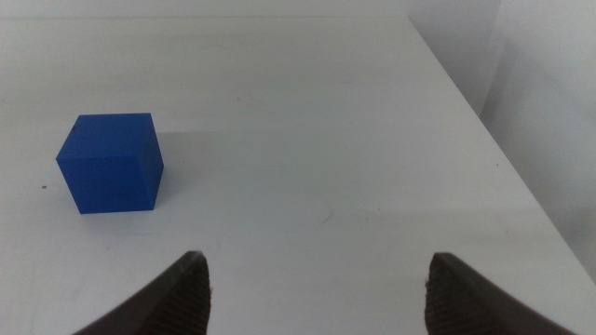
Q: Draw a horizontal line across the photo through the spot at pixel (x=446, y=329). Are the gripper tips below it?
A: No
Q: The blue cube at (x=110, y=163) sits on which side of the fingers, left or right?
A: Left
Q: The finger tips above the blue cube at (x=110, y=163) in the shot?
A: No
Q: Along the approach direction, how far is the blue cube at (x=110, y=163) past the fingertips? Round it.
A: Approx. 16 centimeters
